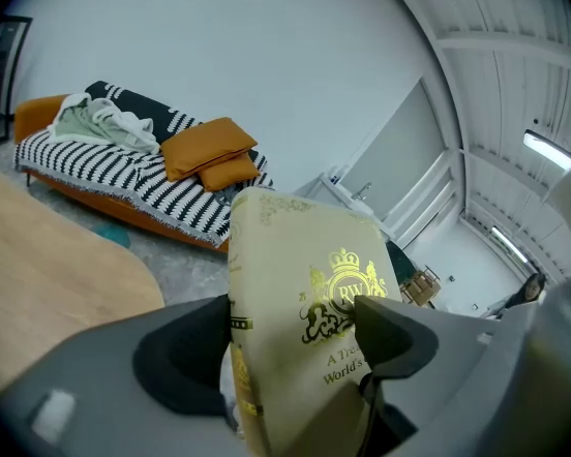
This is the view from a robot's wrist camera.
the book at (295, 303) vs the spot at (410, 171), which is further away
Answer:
spot at (410, 171)
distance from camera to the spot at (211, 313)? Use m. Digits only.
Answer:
0.076
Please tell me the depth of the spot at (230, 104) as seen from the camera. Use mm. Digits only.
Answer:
877
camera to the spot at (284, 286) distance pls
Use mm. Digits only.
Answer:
98
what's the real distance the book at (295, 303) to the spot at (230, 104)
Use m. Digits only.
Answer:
1.255
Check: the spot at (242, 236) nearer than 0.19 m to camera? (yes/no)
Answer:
yes
